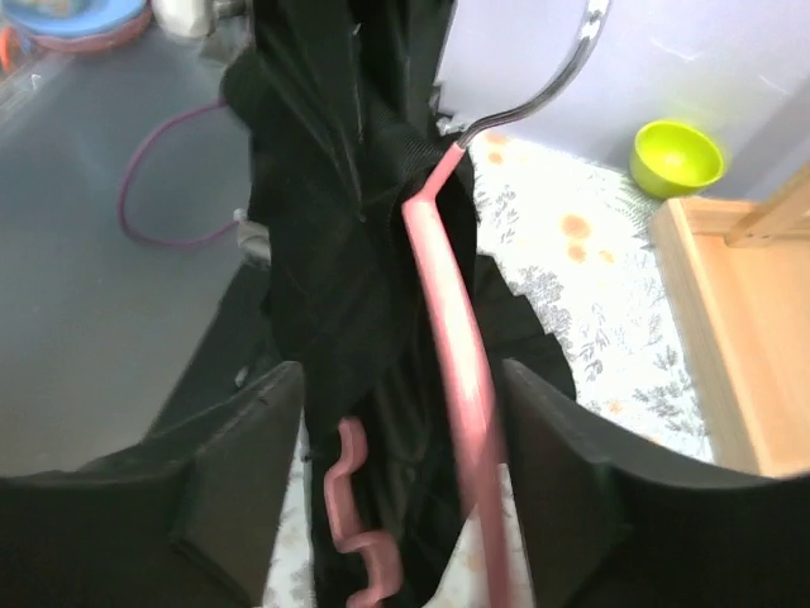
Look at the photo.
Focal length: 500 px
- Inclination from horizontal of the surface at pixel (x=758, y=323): 1°
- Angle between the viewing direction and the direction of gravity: 30°
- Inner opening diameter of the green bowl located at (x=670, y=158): 98 millimeters
